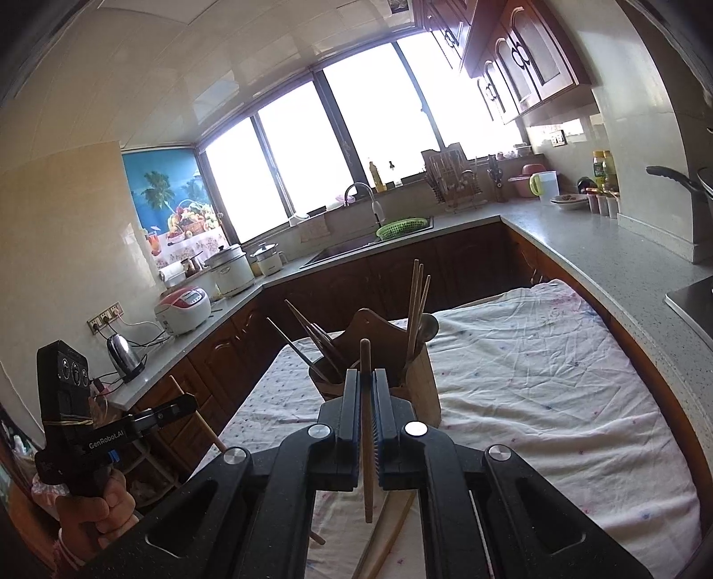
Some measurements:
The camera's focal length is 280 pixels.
From the lens, the spot at (571, 365) is about 0.33 meters away.
The depth of the spot at (460, 238) is 1.24 meters.
Comparing the spot at (284, 196) with the spot at (277, 298), the object at greater depth is the spot at (284, 196).
Seen from the camera, the spot at (496, 144) lies at a depth of 1.53 meters.
The distance of the spot at (201, 410) from the spot at (265, 346) is about 0.60 meters.
The camera is separated from the spot at (201, 410) by 1.02 meters.
The estimated distance from the spot at (284, 196) to the spot at (277, 298) is 0.98 meters.
